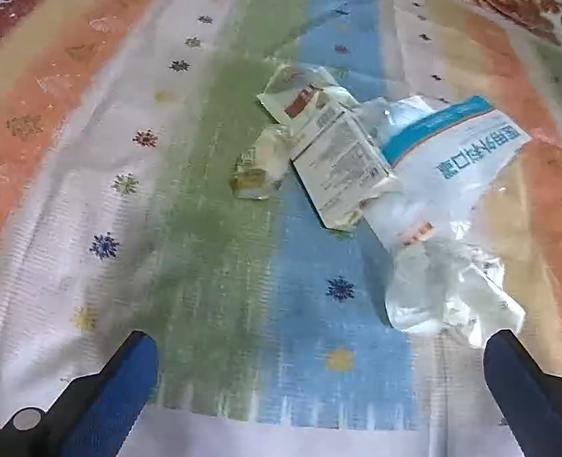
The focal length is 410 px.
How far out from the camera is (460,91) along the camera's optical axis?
1.715 feet

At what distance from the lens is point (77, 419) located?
0.074m

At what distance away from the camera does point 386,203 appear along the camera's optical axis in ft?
1.076

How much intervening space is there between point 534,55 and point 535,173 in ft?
1.399

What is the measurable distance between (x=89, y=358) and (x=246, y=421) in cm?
11.7

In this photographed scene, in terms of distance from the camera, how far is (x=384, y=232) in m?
0.326

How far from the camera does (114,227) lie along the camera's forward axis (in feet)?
1.019

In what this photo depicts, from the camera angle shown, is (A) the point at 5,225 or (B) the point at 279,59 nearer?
(A) the point at 5,225

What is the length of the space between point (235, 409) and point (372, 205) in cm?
19.6

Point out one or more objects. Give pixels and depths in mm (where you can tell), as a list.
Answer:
- printed carton (342, 167): 341 mm
- striped bedspread (47, 157): 330 mm
- clear plastic bag (448, 211)

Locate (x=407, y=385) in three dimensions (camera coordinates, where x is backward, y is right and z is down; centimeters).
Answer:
(-28.6, 9.5, 12.1)

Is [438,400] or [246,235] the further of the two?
[246,235]

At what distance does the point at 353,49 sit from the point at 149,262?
40.1 centimetres

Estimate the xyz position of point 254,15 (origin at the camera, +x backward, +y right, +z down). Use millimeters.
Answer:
(-524, -43, -301)

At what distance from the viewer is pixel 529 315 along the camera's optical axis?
342mm

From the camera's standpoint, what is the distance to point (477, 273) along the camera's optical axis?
259mm

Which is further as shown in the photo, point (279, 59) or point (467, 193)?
point (279, 59)

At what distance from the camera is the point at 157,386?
0.835 feet
